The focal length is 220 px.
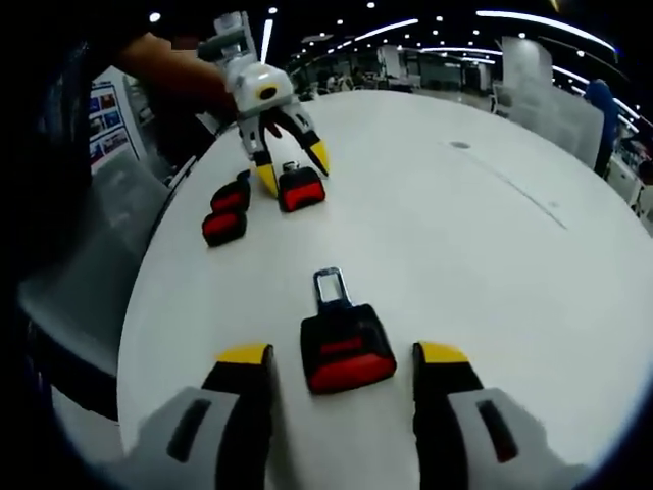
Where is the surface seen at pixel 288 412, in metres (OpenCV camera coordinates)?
(-0.028, 0.099, 0.102)

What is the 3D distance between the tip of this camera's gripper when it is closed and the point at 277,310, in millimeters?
59

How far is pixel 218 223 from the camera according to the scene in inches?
8.33

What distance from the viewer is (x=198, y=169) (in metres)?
0.508

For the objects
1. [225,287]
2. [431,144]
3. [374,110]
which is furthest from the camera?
[374,110]

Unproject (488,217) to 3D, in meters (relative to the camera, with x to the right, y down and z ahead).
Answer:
(0.166, -0.035, 0.188)

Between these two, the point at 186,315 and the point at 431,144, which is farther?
the point at 431,144

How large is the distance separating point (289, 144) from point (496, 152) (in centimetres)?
45.9

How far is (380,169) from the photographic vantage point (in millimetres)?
286

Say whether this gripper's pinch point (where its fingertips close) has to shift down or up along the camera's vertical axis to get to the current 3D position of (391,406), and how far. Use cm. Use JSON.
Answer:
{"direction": "down", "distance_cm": 2.8}

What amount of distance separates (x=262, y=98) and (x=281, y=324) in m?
0.250

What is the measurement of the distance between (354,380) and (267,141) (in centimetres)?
60.1

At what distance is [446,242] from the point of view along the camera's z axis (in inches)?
6.89

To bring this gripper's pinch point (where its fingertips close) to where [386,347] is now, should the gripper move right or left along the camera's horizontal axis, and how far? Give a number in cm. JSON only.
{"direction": "right", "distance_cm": 2.3}

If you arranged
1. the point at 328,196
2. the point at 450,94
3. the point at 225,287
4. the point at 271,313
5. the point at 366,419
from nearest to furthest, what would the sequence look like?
the point at 366,419 < the point at 271,313 < the point at 225,287 < the point at 328,196 < the point at 450,94

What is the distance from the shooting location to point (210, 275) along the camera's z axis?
0.195m

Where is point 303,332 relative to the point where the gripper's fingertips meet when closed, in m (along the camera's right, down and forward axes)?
(-0.020, -0.018, -0.016)

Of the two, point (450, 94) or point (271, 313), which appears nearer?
point (271, 313)

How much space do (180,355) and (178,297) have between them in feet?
0.229

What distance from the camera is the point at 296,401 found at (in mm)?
107

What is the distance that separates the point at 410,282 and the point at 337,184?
0.172m

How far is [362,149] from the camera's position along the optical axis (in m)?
0.356

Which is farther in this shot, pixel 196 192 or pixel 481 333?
pixel 196 192

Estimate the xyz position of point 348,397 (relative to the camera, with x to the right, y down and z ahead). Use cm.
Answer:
(0.8, 8.6, 10.5)

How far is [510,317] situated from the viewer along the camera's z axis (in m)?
0.114

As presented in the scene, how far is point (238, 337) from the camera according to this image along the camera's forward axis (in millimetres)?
143

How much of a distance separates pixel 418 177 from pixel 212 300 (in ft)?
0.921
